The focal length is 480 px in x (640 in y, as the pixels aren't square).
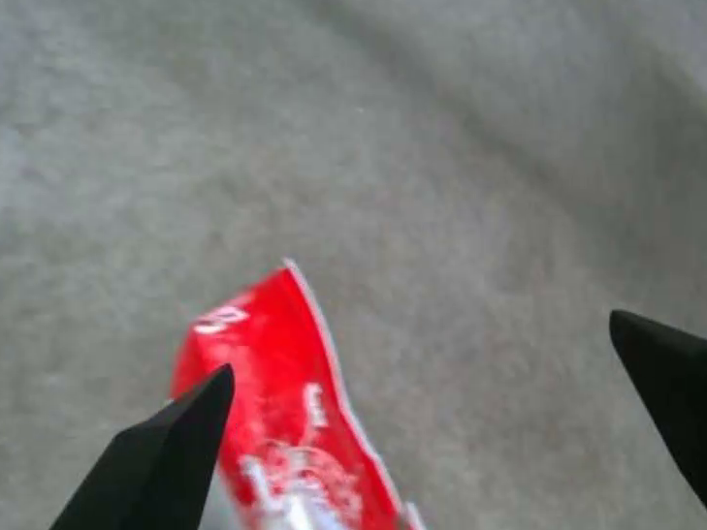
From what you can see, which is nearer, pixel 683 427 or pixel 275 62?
pixel 683 427

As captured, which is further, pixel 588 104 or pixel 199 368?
pixel 588 104

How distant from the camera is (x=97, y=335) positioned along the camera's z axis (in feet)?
0.642

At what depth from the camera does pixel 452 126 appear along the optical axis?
0.980 feet

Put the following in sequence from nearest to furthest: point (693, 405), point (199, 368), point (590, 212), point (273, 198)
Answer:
point (693, 405), point (199, 368), point (273, 198), point (590, 212)

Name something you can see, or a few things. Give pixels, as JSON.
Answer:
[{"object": "wrapper", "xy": [314, 469]}]

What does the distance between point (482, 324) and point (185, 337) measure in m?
0.154

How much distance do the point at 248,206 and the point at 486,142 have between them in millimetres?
159

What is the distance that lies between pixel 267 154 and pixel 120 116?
0.066 meters

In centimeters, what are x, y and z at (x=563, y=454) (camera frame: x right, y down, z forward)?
(11.8, 8.0, 25.8)

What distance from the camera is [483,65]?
32.6 centimetres

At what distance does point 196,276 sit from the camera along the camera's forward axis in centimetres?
21.6

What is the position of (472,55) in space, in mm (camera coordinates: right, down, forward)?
(83, -108, 325)

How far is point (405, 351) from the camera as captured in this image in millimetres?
242

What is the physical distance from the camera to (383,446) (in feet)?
0.733

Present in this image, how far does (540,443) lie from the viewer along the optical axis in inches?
10.02

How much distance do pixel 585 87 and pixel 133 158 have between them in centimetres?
32.3

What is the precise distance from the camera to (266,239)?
0.233 meters
